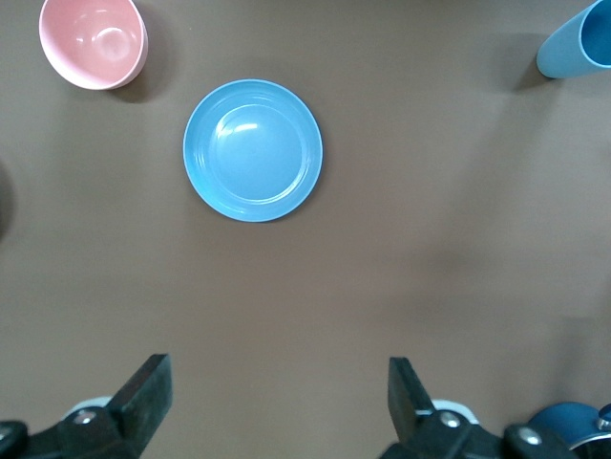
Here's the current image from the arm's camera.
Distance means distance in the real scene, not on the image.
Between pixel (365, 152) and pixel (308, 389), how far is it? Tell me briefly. I get 0.393 m.
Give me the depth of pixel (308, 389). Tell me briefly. I'd say 0.611 m.
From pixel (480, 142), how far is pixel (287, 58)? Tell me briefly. My estimate is 0.304 m.
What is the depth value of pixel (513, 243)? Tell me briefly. I'd estimate 0.562 m.
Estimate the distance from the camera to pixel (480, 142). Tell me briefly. Depth: 0.537 m.
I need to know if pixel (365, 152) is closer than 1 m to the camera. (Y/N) Y
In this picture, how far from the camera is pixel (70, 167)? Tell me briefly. Looks like 0.557 m.
